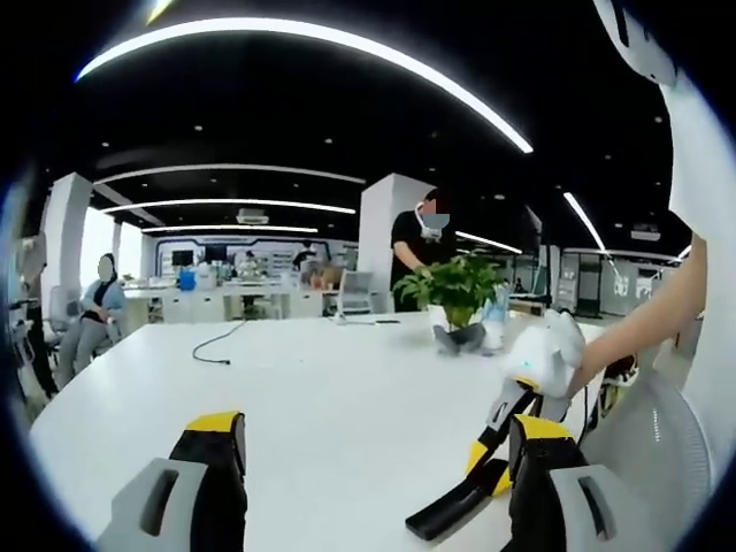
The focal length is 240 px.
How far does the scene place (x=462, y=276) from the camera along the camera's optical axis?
2.515 ft

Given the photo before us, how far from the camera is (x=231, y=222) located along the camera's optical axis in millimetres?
4369

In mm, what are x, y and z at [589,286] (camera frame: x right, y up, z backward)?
(5037, 266, -4247)

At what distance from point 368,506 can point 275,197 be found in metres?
5.088

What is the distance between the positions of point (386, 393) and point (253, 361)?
14.04 inches

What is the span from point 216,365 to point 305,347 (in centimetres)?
28.4

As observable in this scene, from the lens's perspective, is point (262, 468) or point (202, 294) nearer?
point (262, 468)

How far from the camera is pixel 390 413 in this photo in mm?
382

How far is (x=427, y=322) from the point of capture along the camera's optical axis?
1.161 m

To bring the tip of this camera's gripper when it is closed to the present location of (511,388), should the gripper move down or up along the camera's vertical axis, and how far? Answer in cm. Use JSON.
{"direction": "down", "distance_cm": 5.3}

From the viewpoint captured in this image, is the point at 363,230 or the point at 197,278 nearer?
the point at 197,278

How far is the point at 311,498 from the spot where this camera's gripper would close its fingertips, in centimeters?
19.0

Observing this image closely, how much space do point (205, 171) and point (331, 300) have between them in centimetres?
298.0

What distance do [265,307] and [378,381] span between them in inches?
153.51

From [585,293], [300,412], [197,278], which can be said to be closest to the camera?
[300,412]

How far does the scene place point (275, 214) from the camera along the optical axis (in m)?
4.688

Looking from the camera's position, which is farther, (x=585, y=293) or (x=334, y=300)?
(x=585, y=293)

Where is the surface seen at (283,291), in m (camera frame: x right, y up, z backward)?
(-1.114, 0.073, -2.637)

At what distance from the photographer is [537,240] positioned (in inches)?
63.40

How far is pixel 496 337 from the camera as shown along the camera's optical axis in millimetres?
710

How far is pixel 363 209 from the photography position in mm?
3922

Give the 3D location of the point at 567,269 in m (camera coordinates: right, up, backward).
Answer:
(4.778, 0.722, -4.834)

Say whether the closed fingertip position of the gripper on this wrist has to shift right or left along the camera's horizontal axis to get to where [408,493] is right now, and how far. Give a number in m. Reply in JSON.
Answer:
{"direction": "right", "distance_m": 0.034}

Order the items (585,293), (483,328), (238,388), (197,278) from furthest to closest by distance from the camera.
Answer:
(585,293), (197,278), (483,328), (238,388)

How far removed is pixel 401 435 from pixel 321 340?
53.7 cm

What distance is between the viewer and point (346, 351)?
70.8cm

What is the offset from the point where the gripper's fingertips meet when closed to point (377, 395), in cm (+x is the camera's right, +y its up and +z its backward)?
(-0.3, -13.9, -32.3)
